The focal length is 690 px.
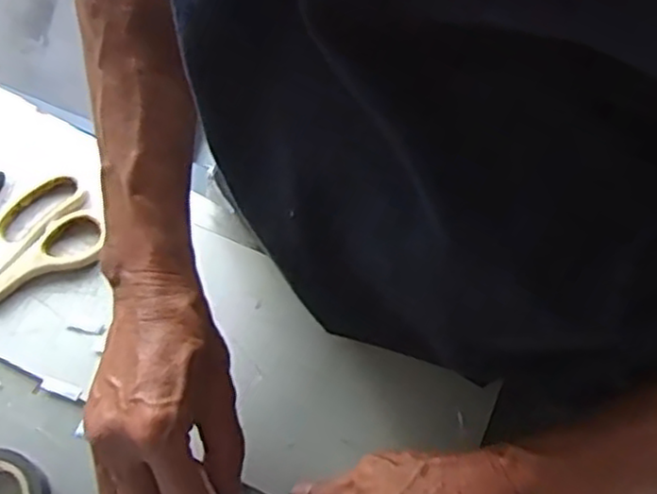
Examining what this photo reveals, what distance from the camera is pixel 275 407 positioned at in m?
0.441

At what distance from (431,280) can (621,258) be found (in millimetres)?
75

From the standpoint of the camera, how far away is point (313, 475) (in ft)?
1.379

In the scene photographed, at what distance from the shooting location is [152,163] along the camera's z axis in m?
0.366

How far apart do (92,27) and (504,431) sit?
1.105 ft

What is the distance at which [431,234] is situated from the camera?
27.6 centimetres

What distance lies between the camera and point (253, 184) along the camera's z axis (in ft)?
1.090

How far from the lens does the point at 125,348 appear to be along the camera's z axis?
36.0 centimetres

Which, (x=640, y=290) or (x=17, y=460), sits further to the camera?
(x=17, y=460)

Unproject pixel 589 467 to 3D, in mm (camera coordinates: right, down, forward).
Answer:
(123, 103, 331)

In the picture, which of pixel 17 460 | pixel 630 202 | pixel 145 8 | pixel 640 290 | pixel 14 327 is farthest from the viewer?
pixel 14 327

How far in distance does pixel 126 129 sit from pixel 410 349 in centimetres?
18.7

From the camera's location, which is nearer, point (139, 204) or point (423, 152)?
point (423, 152)

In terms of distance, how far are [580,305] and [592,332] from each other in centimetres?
1.9

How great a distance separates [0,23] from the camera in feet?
4.732

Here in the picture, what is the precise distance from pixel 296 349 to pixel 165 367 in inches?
4.87

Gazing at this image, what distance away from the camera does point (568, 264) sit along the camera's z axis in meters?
0.272

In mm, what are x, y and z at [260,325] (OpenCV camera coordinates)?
(-46, 52, 468)

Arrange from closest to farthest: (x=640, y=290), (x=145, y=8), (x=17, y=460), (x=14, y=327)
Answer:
(x=640, y=290) → (x=145, y=8) → (x=17, y=460) → (x=14, y=327)

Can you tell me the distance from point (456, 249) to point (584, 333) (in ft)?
0.239

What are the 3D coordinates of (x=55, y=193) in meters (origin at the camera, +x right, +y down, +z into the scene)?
(-0.197, -0.040, 0.498)

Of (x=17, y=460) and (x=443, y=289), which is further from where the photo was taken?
(x=17, y=460)

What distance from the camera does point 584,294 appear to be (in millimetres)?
281
